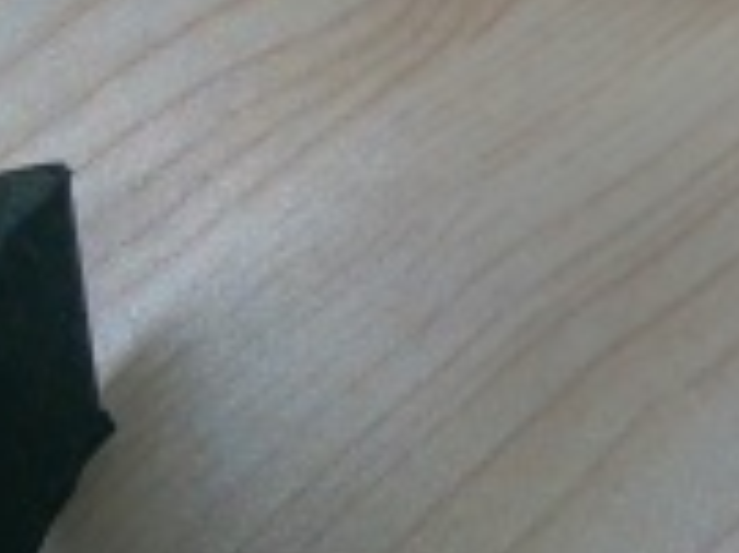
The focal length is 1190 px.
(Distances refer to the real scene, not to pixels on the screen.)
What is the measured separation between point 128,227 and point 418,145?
0.092ft

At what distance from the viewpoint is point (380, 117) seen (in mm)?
115

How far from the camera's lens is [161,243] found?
111 mm

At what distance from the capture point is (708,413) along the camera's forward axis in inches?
3.96

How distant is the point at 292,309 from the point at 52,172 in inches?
1.00

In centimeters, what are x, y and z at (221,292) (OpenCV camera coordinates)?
(-1.3, 0.1, 10.8)

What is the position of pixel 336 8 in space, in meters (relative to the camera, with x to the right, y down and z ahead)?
(-0.003, -0.027, 0.120)

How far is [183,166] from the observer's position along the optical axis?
11.4 centimetres

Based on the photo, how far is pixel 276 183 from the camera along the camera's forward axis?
11.3cm

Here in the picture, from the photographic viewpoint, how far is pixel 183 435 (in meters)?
0.10

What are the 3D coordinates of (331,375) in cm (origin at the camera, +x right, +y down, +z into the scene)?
(-0.3, 0.9, 10.4)

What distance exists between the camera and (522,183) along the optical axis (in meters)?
0.11

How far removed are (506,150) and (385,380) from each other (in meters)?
0.03

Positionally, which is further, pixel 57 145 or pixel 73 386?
pixel 57 145

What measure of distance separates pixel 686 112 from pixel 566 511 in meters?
0.04

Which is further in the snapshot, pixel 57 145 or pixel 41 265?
pixel 57 145

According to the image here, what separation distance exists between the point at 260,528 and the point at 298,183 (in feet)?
0.11

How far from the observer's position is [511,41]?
118mm

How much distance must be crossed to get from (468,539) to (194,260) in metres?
0.04

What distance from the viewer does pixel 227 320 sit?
0.11 m

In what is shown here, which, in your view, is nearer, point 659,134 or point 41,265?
point 41,265
